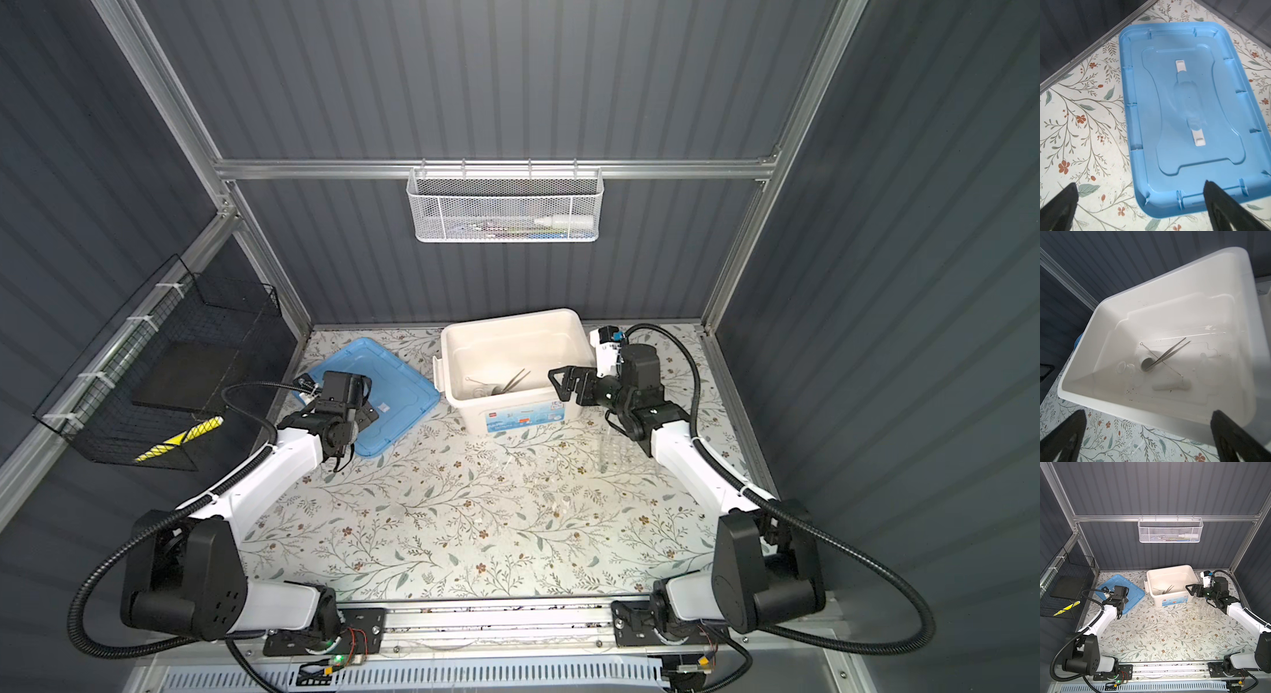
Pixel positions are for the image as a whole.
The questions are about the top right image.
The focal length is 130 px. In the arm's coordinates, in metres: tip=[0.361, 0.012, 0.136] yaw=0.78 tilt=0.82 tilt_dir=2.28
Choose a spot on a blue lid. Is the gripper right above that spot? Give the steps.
Blue lid: at (1195, 111)
Going straight down, the gripper lands at: (1134, 178)
Offset right in the image ≈ 0.115 m
Offset up in the image ≈ 0.103 m
Image right, in the arm's axes = (cos(yaw), sin(yaw)) = (cos(0.78), sin(0.78)) = (0.711, 0.703)
Image up, in the arm's axes = (-sin(yaw), cos(yaw)) = (-0.703, 0.711)
Move = offset right * image right + offset up * image up = 0.115 * (0.711, 0.703) + 0.103 * (-0.703, 0.711) = (0.009, 0.154) m
Target = tip + move = (0.361, 0.012) + (0.009, 0.154) = (0.370, 0.166) m
Length of the move = sqrt(0.009^2 + 0.154^2) = 0.154 m
Lined up (within 0.02 m)? 0.154 >= 0.02, so no
